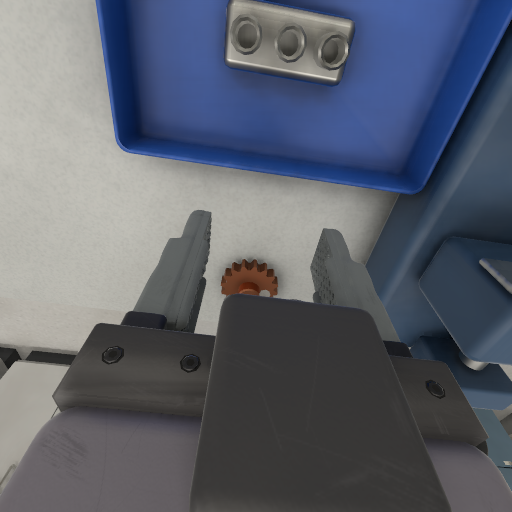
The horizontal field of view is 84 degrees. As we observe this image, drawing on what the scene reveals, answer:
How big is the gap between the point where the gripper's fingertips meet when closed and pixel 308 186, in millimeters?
88

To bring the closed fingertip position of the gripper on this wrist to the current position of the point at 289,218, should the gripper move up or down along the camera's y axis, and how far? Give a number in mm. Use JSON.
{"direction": "up", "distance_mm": 24}

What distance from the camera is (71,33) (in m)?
0.170

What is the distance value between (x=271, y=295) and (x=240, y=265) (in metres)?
0.043

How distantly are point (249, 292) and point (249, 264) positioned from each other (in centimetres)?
2.7

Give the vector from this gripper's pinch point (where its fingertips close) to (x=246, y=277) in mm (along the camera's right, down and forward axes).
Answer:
(-13, 29, 106)

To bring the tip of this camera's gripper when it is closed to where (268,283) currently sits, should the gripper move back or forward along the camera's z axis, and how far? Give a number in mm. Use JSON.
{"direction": "forward", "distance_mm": 109}

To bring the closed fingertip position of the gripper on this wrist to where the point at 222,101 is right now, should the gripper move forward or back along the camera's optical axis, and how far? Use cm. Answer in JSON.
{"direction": "forward", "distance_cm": 2.9}

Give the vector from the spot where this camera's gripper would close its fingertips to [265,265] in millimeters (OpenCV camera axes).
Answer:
(4, 17, 107)

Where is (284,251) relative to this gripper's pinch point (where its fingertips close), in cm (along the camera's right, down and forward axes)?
(2.2, 0.4, 10.2)

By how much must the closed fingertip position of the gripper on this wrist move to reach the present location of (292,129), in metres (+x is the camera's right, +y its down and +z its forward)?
(0.021, -0.080, 0.038)

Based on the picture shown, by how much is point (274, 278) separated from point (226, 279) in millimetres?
45

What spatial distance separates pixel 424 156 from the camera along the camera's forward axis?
0.185 m

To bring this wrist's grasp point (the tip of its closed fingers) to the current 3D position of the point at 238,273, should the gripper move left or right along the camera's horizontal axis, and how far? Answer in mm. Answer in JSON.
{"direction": "left", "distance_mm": 21}

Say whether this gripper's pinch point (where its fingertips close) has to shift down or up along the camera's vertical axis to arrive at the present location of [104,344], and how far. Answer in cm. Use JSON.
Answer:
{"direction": "down", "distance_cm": 2.9}

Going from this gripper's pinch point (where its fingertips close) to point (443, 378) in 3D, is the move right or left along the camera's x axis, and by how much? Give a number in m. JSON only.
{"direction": "right", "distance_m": 0.044}

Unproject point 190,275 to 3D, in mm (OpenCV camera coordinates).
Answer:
(-25, 7, 106)

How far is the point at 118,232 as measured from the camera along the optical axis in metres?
0.252

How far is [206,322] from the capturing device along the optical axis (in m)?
1.590

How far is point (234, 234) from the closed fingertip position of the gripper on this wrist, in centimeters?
9.6
